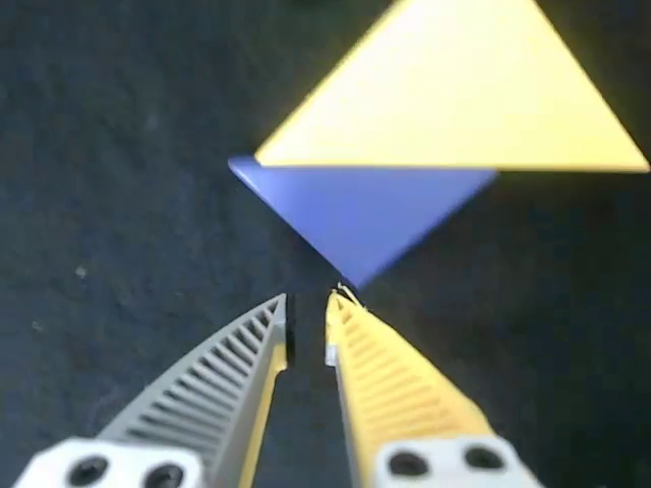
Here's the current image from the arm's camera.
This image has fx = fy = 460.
how far away is the surface at (312, 255) from the camera in this shot
Answer in millimetres. Answer in JSON.

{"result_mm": 138}

Estimate depth: the yellow triangle near (458, 92). Answer in millimetres. Answer in JSON.

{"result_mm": 116}

If you stretched a string from the surface at (617, 333) straight to the yellow triangle near (458, 92), how long would it be? Answer in millimetres. Answer in JSON.

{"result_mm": 95}

What's the difference between how far the surface at (104, 379) is and how far the dark blue triangle near (361, 212) is from the camera? Answer in millimetres. Answer in JSON.

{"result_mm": 28}

Depth to the surface at (305, 442), please. Answer in millimetres. Answer in JSON.

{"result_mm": 166}

Find the distance between the surface at (500, 428) and the camera. Answer in millimetres. Answer in JSON.

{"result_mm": 161}

